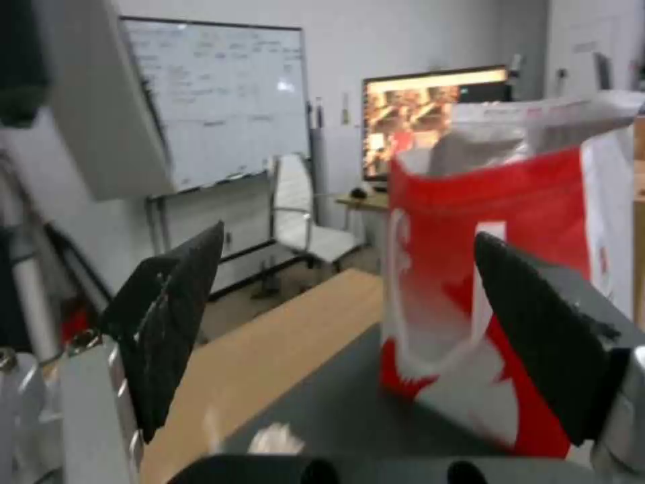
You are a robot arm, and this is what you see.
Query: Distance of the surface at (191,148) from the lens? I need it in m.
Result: 2.63 m
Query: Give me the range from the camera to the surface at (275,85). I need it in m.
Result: 3.11 m
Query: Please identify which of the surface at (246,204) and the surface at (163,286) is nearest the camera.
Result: The surface at (163,286)
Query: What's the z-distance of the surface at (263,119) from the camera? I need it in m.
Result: 3.06 m
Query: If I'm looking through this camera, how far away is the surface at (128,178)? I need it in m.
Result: 1.56 m
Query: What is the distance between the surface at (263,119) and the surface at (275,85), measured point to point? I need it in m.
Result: 0.28 m
